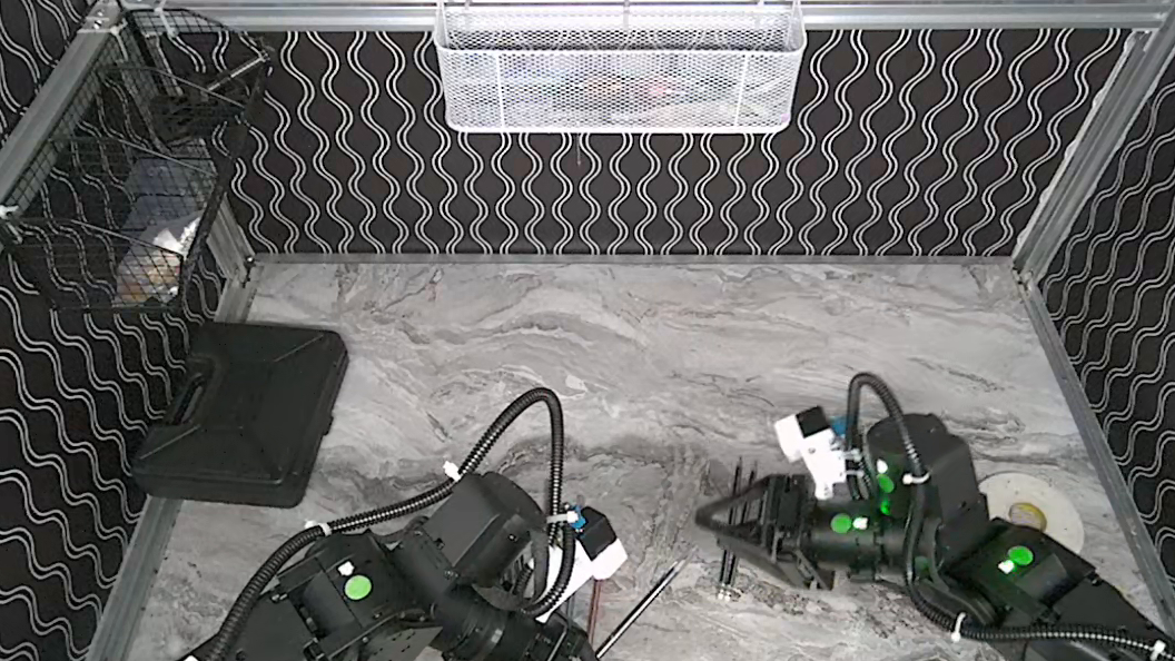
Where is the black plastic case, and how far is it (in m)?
(258, 398), 1.005 m
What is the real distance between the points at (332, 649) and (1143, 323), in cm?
101.3
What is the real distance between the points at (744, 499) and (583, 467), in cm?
35.5
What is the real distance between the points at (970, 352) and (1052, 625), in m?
0.68
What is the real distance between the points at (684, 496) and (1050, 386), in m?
0.52
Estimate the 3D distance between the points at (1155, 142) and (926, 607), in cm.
74.7
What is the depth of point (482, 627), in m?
0.58
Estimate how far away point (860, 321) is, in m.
1.16
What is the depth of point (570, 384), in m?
1.09
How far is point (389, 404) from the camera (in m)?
1.07
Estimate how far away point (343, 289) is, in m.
1.20
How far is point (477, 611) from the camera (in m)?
0.59
